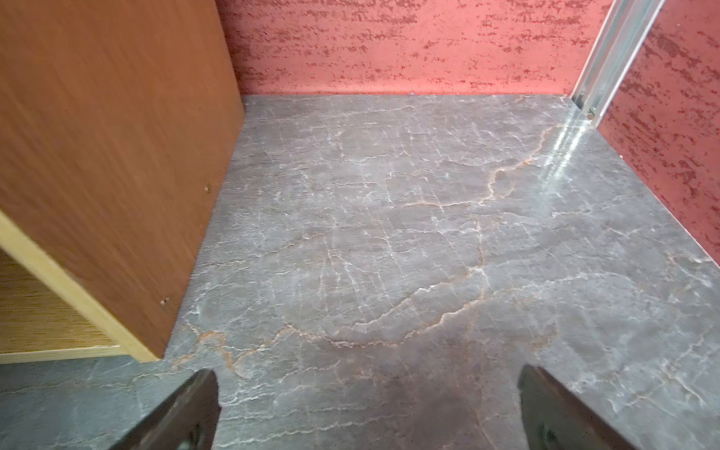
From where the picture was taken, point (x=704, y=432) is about 7 in away.
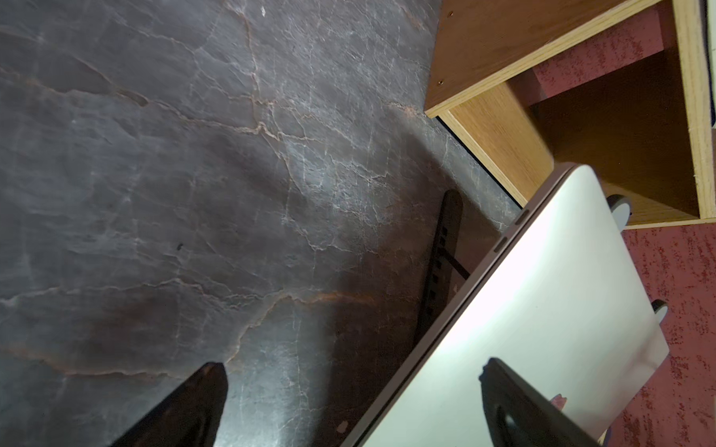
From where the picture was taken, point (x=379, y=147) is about 9 in away.
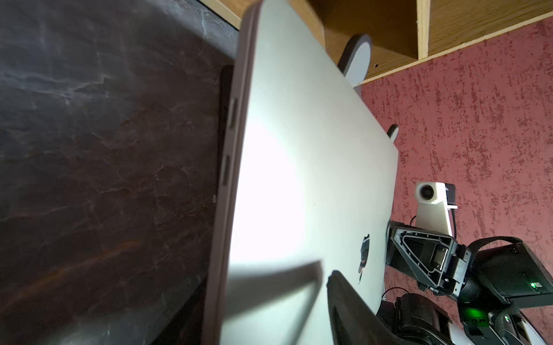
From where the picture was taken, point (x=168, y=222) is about 5 in away.
